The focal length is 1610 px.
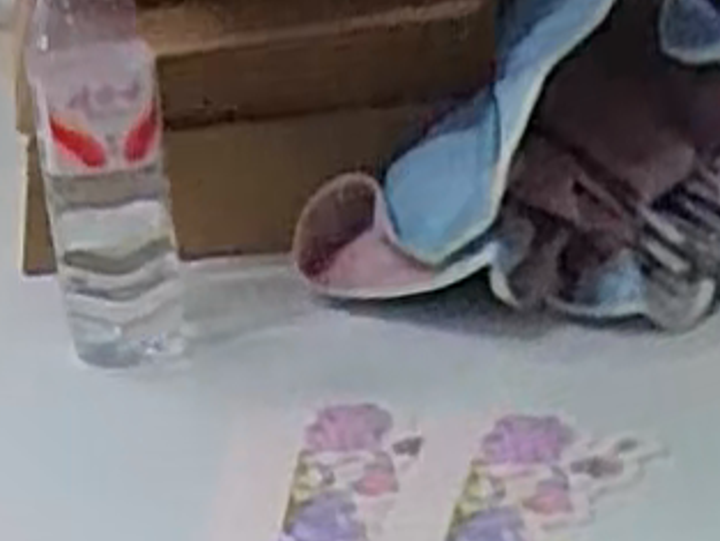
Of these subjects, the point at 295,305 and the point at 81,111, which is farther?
the point at 295,305

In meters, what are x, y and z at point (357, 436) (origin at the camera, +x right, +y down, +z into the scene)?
(-0.001, 0.074, 0.719)

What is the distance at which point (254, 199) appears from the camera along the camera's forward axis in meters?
1.018

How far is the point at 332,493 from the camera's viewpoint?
0.678 m

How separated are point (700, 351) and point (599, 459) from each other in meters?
0.117

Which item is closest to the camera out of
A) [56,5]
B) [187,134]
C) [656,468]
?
[656,468]

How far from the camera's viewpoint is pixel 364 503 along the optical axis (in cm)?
66.7

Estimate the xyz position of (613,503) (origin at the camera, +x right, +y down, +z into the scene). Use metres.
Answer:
(0.101, 0.093, 0.657)

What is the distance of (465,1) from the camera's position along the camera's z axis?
0.869 metres

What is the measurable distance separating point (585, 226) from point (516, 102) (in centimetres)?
8.7

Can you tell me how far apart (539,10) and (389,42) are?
106 millimetres

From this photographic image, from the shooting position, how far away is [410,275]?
825mm

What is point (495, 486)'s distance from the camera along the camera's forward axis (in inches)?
26.29

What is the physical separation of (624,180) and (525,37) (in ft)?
0.293

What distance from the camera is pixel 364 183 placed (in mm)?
873

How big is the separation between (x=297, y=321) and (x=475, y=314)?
0.099 meters

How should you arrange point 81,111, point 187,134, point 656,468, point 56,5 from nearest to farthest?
point 656,468
point 81,111
point 56,5
point 187,134

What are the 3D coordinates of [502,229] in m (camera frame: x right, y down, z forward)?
(0.068, -0.020, 0.786)

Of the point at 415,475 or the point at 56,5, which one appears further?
the point at 56,5

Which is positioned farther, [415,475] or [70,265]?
[70,265]

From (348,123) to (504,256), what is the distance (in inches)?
8.56

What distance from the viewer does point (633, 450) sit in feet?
2.301

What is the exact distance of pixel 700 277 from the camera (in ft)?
2.620
